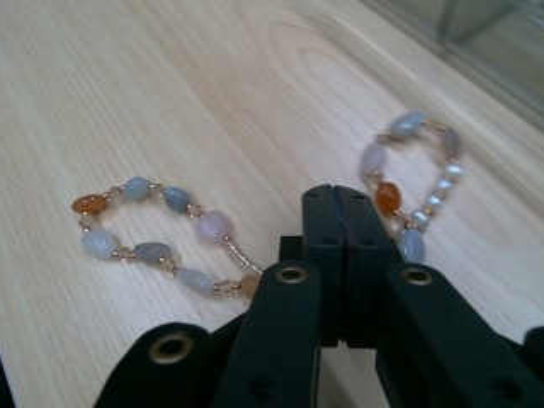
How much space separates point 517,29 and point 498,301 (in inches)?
4.45

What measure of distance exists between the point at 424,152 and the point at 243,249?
68mm

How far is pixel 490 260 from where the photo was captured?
10.1cm

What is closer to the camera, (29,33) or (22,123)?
(22,123)

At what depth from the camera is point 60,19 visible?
17.9 centimetres

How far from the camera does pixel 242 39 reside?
0.157 m

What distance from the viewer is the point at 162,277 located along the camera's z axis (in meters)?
0.113

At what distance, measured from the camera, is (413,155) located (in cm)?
12.1

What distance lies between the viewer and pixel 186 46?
0.160 metres

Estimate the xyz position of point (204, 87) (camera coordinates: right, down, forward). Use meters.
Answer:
(-0.026, -0.046, 0.147)

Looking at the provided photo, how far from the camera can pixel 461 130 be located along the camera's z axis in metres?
0.123

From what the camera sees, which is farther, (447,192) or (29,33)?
(29,33)

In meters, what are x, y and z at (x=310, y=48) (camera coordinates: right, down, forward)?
(0.016, -0.064, 0.150)

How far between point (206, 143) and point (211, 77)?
33 mm

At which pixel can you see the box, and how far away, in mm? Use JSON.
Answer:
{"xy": [538, 58], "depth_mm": 132}

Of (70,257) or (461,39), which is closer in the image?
(70,257)

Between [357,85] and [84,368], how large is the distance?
0.417 ft

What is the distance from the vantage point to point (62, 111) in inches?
5.93

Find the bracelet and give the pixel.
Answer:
(147, 230)
